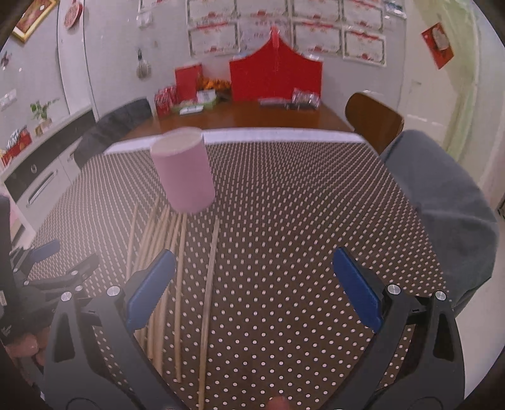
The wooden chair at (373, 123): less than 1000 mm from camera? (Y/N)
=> Y
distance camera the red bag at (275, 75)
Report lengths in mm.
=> 715 mm
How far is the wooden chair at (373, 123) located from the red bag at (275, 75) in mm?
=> 453 mm
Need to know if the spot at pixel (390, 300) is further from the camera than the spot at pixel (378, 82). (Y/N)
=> N
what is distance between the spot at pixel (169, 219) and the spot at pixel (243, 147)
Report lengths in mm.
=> 240 mm
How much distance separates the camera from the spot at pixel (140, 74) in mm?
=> 856 mm
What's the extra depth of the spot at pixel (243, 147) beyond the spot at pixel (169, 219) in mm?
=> 158 mm
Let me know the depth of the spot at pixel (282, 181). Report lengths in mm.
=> 337 mm
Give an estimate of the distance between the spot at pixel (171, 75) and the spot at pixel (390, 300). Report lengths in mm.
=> 1211 mm
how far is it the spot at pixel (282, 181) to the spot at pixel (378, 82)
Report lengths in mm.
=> 1036 mm
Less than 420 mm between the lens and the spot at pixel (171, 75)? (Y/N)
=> N
